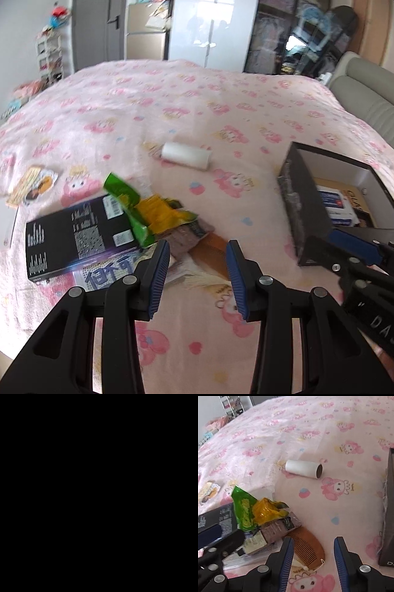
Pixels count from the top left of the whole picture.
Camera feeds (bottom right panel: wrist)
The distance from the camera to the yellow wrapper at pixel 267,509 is 29.6 centimetres.
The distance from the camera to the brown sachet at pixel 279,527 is 28.7 centimetres.
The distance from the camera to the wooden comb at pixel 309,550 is 26.2 centimetres.
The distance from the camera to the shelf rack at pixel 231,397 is 198.1 centimetres.
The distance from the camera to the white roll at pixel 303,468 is 39.5 centimetres.
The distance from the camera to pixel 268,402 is 115.8 centimetres.
